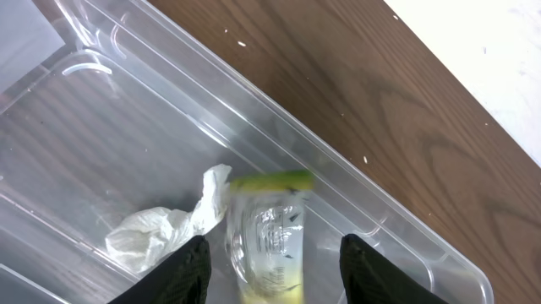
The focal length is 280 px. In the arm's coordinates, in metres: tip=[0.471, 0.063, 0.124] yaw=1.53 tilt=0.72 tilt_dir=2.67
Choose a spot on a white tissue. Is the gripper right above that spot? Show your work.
White tissue: pixel (153, 232)
Spot straight below the gripper: (219, 225)
Offset right in the picture ≈ -0.043 m
Offset up in the picture ≈ -0.003 m
Picture right, in the arm's axes = (cos(yaw), sin(yaw)) = (cos(1.53), sin(1.53)) = (0.041, 0.999)
Picture up, in the arm's axes = (-sin(yaw), cos(yaw)) = (-0.999, 0.041)
Move = offset right × picture right + offset up × picture up = -0.043 × (0.041, 0.999) + (-0.003) × (-0.999, 0.041) = (0.001, -0.043) m
Target = tip + move = (0.471, 0.063) + (0.001, -0.043) = (0.472, 0.020) m
Distance to move = √(0.001² + (-0.043)²) = 0.043 m
Lined up (within 0.02 m)? 0.043 ≥ 0.02, so no
